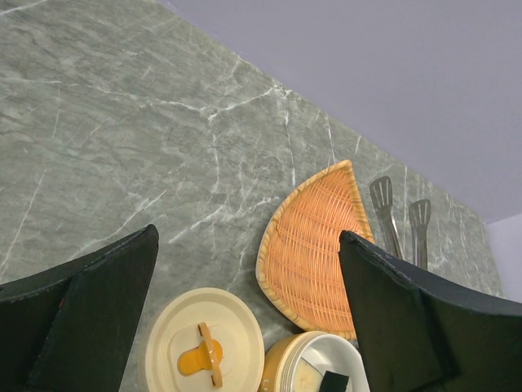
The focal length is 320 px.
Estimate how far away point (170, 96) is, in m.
0.396
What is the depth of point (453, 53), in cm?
48.6
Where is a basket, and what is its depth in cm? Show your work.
Pixel: (298, 269)
Endpoints: (300, 327), (330, 166)
Span in pixels = √((330 - 300)² + (327 - 166)²) = 164 px
True span ≈ 20.7 cm
Depth = focal length × true span / span in pixels = 320 × 20.7 / 164 = 40.4 cm
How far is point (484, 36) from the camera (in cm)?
46.0
